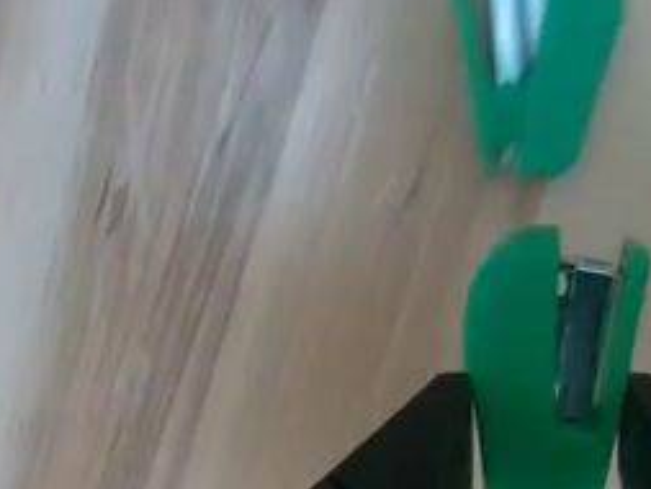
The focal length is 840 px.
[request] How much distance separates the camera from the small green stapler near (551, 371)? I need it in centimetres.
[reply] 9.8cm
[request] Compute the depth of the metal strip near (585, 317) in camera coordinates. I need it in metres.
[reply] 0.097m
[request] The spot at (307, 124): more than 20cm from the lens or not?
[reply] nope
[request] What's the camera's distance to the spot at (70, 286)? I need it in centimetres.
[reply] 14.8cm
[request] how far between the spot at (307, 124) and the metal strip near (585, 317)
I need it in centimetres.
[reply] 6.1cm
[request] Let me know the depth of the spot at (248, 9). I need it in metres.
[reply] 0.140m
